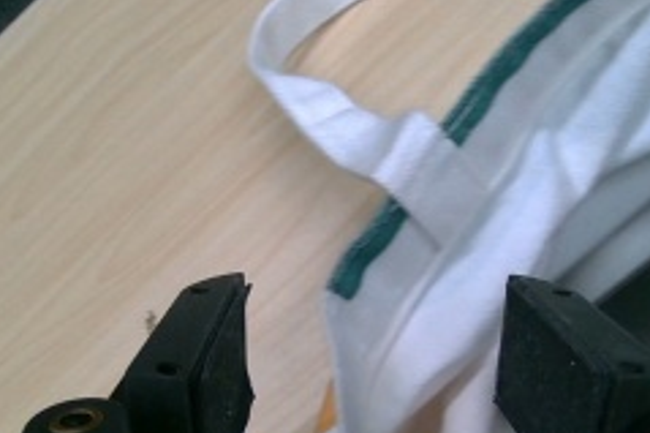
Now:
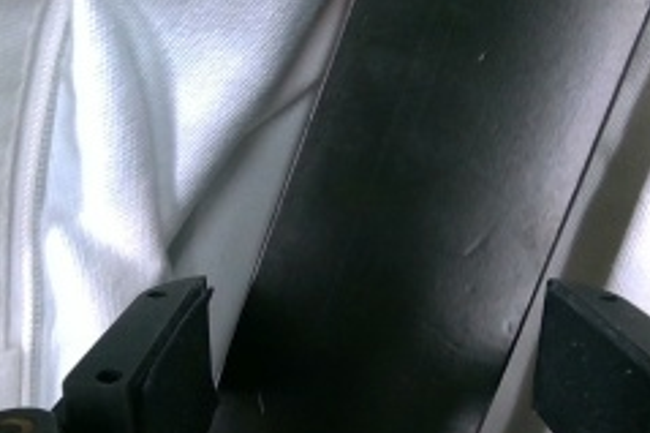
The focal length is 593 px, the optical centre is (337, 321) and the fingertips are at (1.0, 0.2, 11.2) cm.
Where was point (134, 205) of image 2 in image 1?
[597, 144]
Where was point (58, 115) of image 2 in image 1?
[593, 65]
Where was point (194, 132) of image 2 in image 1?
out of view
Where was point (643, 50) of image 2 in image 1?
out of view
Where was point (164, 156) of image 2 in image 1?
[631, 126]
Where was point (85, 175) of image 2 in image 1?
[581, 109]
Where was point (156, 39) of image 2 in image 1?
out of view
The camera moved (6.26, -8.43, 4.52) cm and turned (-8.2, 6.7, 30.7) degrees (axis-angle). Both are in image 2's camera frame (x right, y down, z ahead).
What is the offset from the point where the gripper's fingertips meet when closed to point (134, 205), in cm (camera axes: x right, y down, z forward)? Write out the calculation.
Match in image 1: (597, 144)
Lens distortion: small
Corrected for the turn = (597, 144) rotated by (8.2, -6.7, -30.7) degrees = (384, -38)
Disparity in x = 384 - 134 = 250 px
Pixels from centre = 384 - 337 = 47 px
Depth = (focal length × move right - pixels from centre × move ahead) / disparity = (593 × 6.26 - 47 × 4.52) / 250 = (3712.18 - 212.44) / 250 = 3499.74 / 250 = 14.0 cm
Right of the camera = (x - centre x) × depth / focal length = (134 - 337) × 14.0 / 593 = -4.8 cm
Down from the camera = (y - centre y) × depth / focal length = (205 - 321) × 14.0 / 593 = -2.7 cm
From the fingertips = (right, down, depth) - fingertips = (-4.8, -2.7, 14.0) - (1.0, 0.2, 11.2) = (-5.8, -2.9, 2.8) cm
Between the fingers? no
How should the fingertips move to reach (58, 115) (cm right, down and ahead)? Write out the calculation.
Match in image 1: (593, 65)
Lens distortion: small
Corrected for the turn = (593, 65) rotated by (8.2, -6.7, -30.7) degrees = (340, -116)
Disparity in x = 340 - 58 = 282 px
Pixels from centre = 340 - 337 = 3 px
Depth = (focal length × move right - pixels from centre × move ahead) / disparity = (593 × 6.26 - 3 × 4.52) / 282 = (3712.18 - 13.56) / 282 = 3698.62 / 282 = 13.1 cm
Right of the camera = (x - centre x) × depth / focal length = (58 - 337) × 13.1 / 593 = -6.2 cm
Down from the camera = (y - centre y) × depth / focal length = (115 - 321) × 13.1 / 593 = -4.6 cm
From the fingertips = (right, down, depth) - fingertips = (-6.2, -4.6, 13.1) - (1.0, 0.2, 11.2) = (-7.2, -4.8, 1.9) cm
Between the fingers? no
